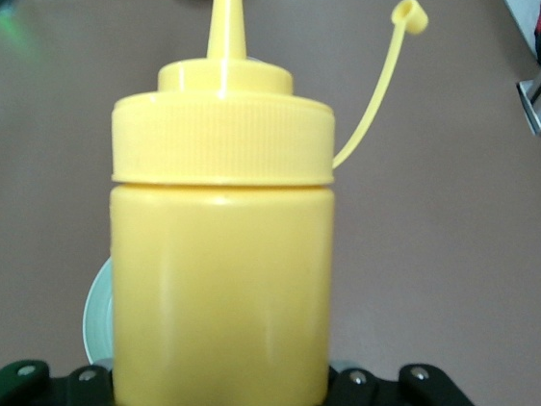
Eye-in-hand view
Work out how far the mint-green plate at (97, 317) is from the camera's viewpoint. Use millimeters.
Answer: 422
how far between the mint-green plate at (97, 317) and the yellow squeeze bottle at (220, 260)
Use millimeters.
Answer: 410
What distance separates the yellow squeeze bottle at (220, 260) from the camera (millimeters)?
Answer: 79
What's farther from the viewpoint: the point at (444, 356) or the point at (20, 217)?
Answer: point at (20, 217)
